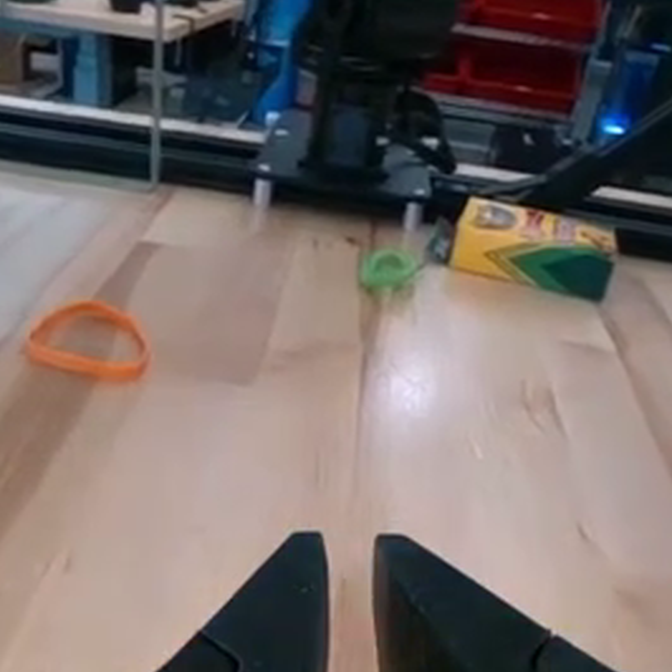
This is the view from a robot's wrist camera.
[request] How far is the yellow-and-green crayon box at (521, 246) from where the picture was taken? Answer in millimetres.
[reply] It's about 500 millimetres away.
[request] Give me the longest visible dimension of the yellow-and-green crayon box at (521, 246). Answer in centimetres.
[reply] It's 9.6 centimetres long.
